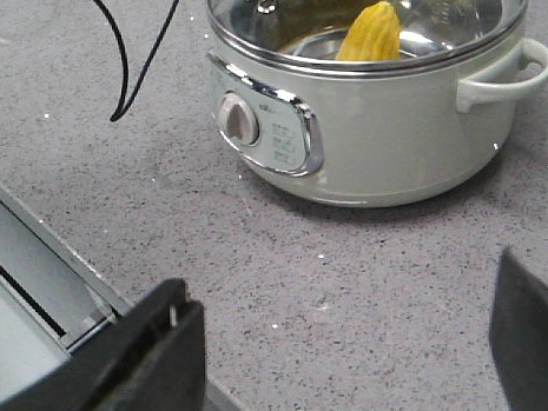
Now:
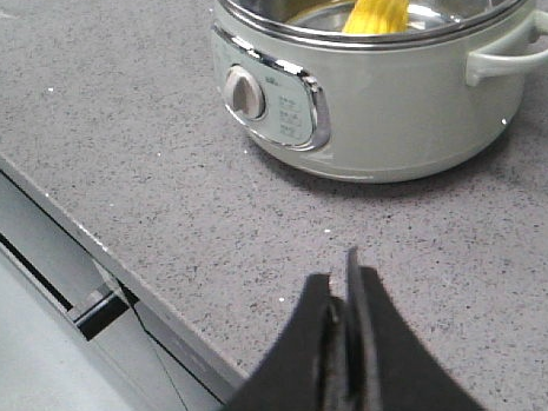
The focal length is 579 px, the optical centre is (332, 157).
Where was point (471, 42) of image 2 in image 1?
[462, 70]
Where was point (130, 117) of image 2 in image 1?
[125, 142]
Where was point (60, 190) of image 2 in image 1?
[54, 216]
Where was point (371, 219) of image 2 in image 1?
[365, 244]
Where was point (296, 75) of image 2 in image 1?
[289, 103]
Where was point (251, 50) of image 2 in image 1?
[245, 77]
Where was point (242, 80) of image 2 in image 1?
[236, 107]
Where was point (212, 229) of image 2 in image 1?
[206, 254]
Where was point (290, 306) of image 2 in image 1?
[284, 333]
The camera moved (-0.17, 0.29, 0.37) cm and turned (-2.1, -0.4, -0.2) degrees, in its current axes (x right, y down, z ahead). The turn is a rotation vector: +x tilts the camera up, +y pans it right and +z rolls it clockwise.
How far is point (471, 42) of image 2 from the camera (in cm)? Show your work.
Match in image 1: (462, 70)
Lens distortion: small
Corrected for the turn = (462, 70) rotated by (2.1, 0.4, 0.2) degrees = (467, 48)
Parallax in y = 48 − 42 = 6 px, too small to triangulate
Depth by eye ≈ 35.5 cm
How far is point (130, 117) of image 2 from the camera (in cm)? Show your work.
Match in image 1: (125, 142)
Lens distortion: small
Corrected for the turn = (125, 142) rotated by (2.1, 0.4, 0.2) degrees = (129, 120)
Parallax in y = 120 − 117 = 3 px, too small to triangulate
Depth by eye ≈ 52.7 cm
